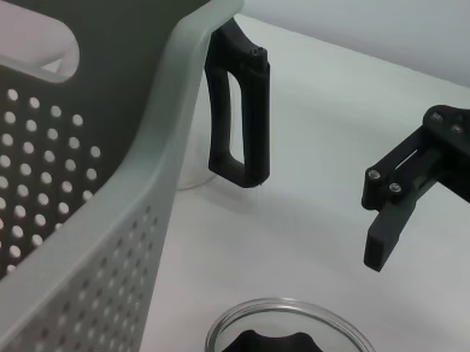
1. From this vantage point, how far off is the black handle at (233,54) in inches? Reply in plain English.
It's 17.4 inches away.
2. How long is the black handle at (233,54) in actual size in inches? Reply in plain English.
4.0 inches, roughly.
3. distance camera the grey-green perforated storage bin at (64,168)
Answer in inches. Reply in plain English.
Roughly 11.8 inches from the viewpoint.
